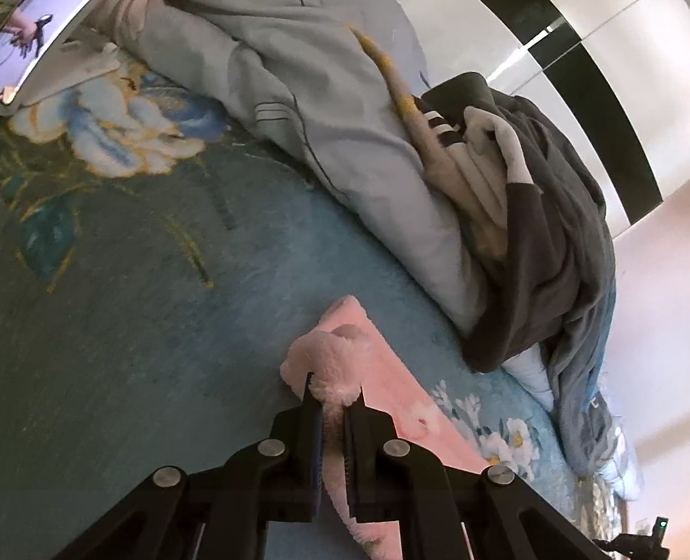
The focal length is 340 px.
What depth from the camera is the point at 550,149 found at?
0.271m

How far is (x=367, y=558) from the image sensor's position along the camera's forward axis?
0.141 meters

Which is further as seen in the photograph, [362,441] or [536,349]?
[536,349]

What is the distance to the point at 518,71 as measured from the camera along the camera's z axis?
115.6 cm

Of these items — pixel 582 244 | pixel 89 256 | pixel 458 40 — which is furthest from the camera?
pixel 458 40

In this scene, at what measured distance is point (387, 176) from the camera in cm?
27.4

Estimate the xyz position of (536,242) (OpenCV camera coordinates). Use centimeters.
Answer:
(16.8, -3.4, 26.0)

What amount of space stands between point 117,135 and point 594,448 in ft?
2.491

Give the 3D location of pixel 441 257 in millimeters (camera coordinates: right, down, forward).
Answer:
(89, -21, 303)

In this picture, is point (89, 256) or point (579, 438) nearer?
point (89, 256)

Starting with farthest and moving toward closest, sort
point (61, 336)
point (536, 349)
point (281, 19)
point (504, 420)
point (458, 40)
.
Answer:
point (458, 40), point (536, 349), point (504, 420), point (281, 19), point (61, 336)

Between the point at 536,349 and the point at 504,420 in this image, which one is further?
the point at 536,349

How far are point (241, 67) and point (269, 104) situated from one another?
4.4 centimetres

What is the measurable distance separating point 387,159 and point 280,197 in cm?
9.5

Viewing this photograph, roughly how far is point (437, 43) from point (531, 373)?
4.625 feet

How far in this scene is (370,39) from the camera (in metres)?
0.278

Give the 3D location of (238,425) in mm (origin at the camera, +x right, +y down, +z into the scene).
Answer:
(-50, 69, 143)

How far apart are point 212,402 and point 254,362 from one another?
3.4 centimetres

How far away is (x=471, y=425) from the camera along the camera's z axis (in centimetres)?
28.0

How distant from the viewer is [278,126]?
0.254 metres

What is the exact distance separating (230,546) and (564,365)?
460 mm

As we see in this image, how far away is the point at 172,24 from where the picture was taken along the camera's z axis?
0.664ft

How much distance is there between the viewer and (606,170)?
4.275 ft
